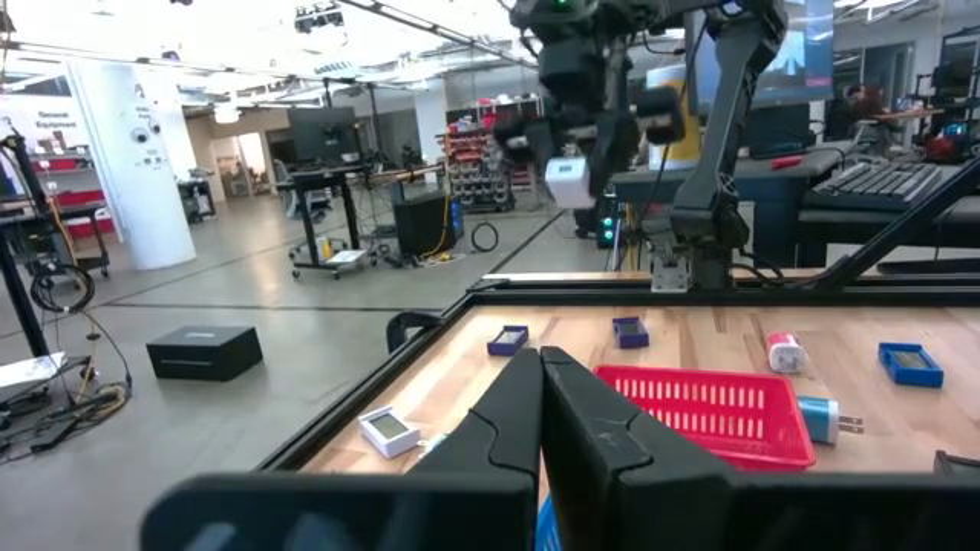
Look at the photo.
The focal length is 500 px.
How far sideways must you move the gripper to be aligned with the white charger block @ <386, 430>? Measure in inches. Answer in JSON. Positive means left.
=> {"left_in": 4.4}
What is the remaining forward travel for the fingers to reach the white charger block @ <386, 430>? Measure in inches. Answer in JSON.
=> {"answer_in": 11.2}
